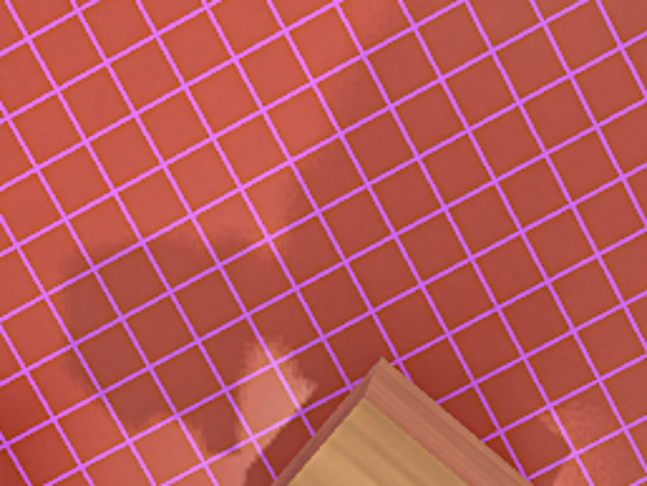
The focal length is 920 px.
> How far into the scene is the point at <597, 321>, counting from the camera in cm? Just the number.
22.3
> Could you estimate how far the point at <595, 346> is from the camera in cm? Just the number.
22.3
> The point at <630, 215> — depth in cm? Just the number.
22.1
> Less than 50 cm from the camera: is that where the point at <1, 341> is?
yes
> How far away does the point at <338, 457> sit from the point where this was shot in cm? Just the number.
17.6
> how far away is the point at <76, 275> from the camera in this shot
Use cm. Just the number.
23.9
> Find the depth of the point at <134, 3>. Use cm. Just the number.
23.6
